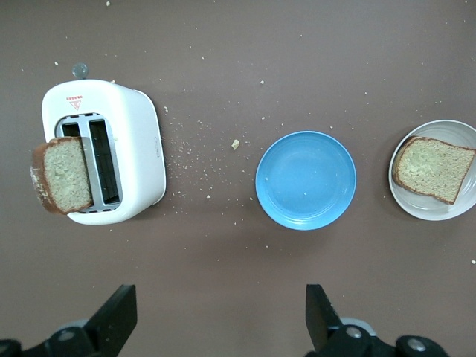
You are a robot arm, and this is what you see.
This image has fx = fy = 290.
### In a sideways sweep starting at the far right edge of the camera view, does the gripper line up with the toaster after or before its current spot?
after

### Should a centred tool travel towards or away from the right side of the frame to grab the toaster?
away from

